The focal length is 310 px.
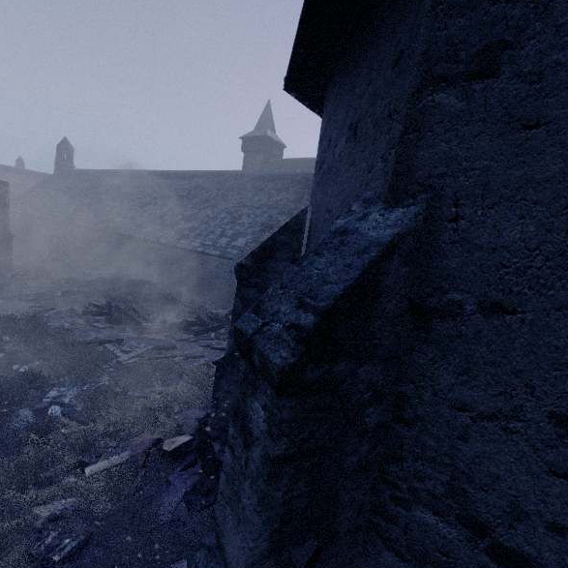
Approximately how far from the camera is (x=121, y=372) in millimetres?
8314

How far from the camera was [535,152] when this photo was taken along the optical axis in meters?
1.81

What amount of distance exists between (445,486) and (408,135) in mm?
2454

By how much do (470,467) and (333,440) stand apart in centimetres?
94

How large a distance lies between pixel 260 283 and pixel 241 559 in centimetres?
386

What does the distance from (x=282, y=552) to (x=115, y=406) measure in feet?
21.0

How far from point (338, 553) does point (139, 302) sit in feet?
48.9

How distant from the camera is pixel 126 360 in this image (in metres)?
8.98

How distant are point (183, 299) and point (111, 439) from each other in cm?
1089

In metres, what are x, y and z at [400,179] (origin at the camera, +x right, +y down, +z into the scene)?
(0.82, -0.74, 2.22)

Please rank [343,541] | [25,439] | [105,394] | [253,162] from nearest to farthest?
[343,541], [25,439], [105,394], [253,162]

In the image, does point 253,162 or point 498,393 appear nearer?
point 498,393

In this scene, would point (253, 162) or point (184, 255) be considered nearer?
point (184, 255)

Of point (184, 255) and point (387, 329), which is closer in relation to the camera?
point (387, 329)

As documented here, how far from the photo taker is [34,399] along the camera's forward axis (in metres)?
6.98

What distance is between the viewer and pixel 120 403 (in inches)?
282

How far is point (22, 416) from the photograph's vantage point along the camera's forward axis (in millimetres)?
6635

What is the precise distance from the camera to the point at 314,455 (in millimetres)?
1996

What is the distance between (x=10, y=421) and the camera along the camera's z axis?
644 centimetres

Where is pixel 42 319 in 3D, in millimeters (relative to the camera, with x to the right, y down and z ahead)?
(-9322, 1371, 11701)

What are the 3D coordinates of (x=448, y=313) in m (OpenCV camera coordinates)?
(1.10, 0.20, 2.11)

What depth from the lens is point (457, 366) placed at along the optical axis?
2102 mm

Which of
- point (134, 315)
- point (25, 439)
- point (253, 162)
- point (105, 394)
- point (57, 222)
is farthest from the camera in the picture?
point (253, 162)
